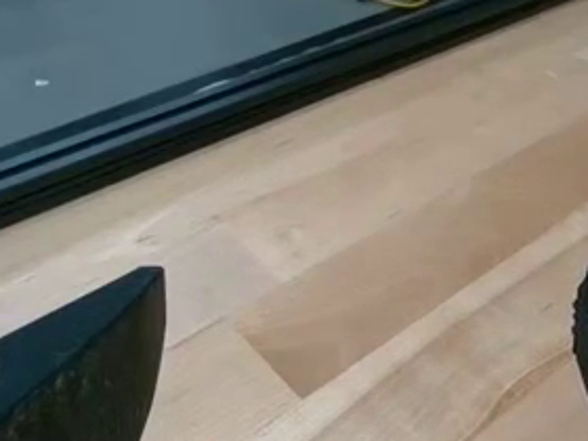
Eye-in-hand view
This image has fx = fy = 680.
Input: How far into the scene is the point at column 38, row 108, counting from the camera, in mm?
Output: Looks like 1811 mm.
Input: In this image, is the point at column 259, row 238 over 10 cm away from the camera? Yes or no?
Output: yes
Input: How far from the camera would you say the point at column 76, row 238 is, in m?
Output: About 0.305 m.
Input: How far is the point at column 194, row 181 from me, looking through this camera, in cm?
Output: Maybe 33.6 cm.
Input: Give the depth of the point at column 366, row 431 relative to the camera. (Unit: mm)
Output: The camera is 241 mm from the point at column 366, row 431.
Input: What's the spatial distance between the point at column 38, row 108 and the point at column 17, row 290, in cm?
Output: My estimate is 166.5 cm.
